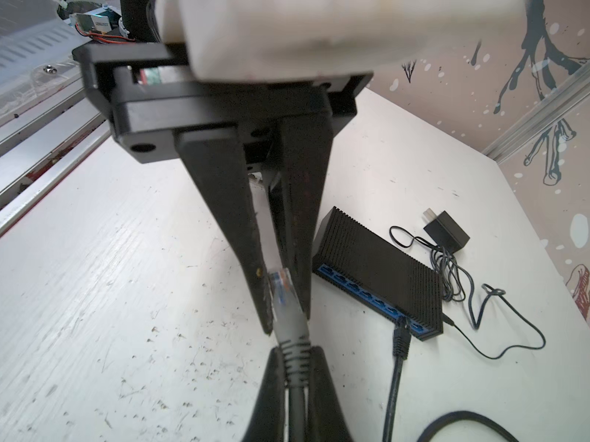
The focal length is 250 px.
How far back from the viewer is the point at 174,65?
82 millimetres

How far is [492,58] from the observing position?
54.6 centimetres

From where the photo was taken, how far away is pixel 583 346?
0.360 m

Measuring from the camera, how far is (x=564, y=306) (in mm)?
396

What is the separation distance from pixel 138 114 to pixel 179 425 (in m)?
0.166

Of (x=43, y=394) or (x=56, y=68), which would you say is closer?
(x=43, y=394)

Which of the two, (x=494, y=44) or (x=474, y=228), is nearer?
(x=474, y=228)

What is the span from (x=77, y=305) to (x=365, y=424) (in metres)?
0.218

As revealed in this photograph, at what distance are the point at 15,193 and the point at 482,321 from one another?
1.556ft

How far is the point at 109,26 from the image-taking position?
0.964ft

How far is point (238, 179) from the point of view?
0.087 meters

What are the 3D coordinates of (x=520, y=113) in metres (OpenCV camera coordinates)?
(0.570, -0.253, 0.618)

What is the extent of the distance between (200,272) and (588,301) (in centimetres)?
64.5

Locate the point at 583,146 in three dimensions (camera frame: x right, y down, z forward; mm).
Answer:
(613, -149, 520)

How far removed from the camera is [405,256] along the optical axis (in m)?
0.271

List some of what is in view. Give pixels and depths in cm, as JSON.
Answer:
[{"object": "soft boot", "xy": [294, 344], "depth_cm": 9.2}, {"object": "plug", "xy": [280, 284], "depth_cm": 10.5}]

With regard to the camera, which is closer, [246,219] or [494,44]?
[246,219]

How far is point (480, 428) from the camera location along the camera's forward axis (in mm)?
226
